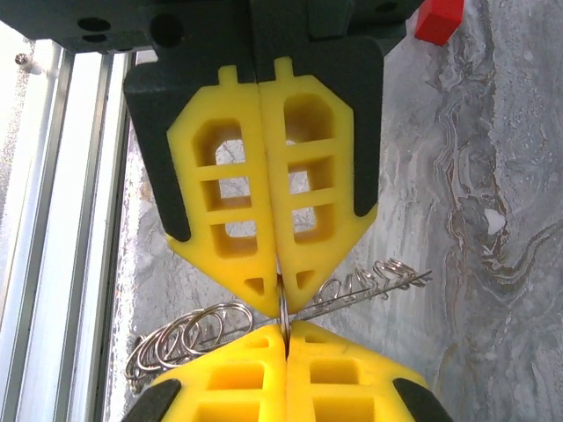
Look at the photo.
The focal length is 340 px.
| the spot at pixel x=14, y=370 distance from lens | 21.3 cm |
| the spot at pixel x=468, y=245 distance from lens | 27.0 cm |
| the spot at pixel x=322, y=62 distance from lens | 6.8 cm |
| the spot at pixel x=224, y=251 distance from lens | 8.5 cm |
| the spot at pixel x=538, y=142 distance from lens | 30.4 cm |
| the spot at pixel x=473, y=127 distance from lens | 30.0 cm |
